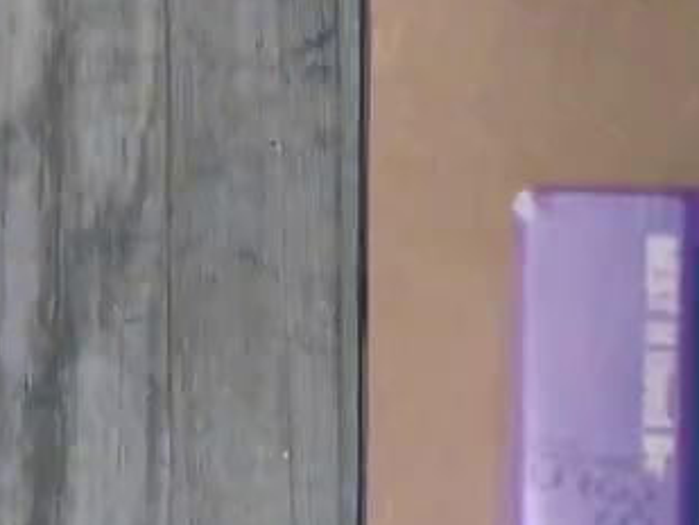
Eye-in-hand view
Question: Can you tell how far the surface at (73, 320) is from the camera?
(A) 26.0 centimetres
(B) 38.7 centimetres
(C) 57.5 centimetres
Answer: B

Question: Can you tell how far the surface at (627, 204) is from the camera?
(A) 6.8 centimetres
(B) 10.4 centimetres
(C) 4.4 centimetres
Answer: B

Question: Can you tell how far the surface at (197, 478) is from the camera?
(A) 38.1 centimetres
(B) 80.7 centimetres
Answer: A

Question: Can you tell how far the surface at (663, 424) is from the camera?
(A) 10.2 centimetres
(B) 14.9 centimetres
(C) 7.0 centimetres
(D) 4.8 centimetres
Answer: A

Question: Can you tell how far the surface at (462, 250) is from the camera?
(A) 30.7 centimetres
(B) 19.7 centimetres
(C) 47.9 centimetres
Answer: A

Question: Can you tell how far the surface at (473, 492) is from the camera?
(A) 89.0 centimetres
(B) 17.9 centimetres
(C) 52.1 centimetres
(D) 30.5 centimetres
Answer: D

